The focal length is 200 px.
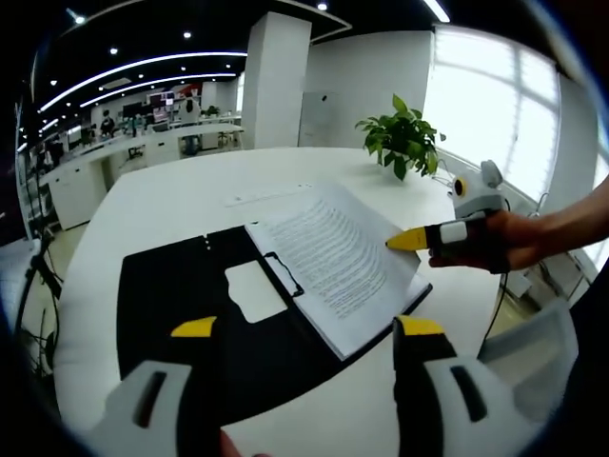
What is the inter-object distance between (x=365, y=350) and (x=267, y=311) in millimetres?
135

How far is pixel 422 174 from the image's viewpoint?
32.26 inches

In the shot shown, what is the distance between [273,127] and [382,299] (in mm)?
2906

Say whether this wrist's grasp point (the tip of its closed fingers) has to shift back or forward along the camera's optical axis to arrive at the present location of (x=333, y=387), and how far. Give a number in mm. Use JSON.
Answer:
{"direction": "forward", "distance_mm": 52}

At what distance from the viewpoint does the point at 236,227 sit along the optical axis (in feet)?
1.296

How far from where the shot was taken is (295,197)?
0.543 m

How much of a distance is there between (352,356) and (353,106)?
126.08 inches

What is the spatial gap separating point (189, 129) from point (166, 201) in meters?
2.403

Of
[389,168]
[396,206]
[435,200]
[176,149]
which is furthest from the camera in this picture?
[176,149]

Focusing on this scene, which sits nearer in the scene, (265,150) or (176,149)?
(265,150)

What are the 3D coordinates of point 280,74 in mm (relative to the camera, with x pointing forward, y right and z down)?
(2183, -376, -2148)

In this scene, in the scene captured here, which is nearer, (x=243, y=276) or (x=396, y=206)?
(x=243, y=276)

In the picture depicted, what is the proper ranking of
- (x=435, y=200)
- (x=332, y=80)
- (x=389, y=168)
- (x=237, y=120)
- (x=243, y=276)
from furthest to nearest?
(x=237, y=120) > (x=332, y=80) > (x=389, y=168) > (x=435, y=200) > (x=243, y=276)

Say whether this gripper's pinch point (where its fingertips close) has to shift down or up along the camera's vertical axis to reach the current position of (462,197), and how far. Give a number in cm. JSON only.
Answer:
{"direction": "up", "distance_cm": 10.1}

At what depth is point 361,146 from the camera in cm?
274.6

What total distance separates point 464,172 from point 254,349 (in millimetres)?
351

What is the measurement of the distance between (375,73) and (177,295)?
3195mm

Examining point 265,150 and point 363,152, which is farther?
point 363,152

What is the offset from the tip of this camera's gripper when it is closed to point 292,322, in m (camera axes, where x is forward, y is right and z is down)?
(0.121, -0.022, 0.061)

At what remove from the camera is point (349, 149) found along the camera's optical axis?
4.399 feet

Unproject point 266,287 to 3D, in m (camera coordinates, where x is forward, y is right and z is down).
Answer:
(0.280, -0.059, 0.085)

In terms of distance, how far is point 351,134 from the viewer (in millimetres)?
2803

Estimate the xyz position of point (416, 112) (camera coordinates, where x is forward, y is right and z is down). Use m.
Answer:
(0.720, 0.509, -0.540)

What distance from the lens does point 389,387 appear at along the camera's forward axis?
0.533ft

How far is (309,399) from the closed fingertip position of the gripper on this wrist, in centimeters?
12.6

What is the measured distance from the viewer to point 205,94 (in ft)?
17.639

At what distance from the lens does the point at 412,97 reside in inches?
73.39
